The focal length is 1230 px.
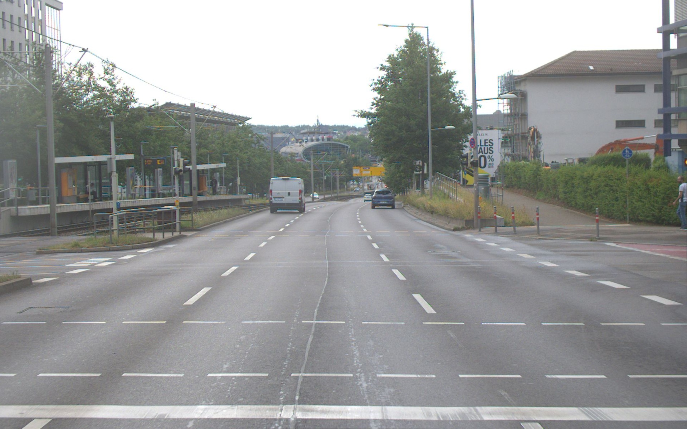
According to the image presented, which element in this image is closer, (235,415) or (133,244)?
(235,415)

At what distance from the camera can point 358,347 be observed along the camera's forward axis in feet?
39.7

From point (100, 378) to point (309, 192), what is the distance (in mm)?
65173

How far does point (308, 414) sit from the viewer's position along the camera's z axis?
8.46 meters

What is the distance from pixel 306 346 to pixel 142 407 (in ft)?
11.6

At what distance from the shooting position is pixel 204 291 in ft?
61.2

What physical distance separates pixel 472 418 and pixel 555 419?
1.82ft

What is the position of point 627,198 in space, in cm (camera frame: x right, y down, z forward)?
(1157, -45, 4953)

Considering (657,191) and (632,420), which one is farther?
(657,191)

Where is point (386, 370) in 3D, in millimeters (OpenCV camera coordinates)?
(395, 1376, 10586)

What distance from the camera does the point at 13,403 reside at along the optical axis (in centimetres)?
887

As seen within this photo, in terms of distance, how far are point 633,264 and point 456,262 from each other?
375 centimetres

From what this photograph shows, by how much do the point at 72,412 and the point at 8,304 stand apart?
869 centimetres

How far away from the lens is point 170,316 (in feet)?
49.0

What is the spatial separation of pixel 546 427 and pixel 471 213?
132 ft

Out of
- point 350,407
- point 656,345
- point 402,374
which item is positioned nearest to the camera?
point 350,407

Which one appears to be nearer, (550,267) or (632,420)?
(632,420)

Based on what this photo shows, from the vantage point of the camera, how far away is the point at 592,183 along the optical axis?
56073mm

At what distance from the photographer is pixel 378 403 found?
29.2 ft

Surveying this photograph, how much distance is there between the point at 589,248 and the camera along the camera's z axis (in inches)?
1270

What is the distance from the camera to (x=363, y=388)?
31.1 ft

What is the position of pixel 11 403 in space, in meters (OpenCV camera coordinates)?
(-2.39, 1.39, 8.89)

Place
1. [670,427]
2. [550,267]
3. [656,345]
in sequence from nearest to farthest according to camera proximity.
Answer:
[670,427]
[656,345]
[550,267]
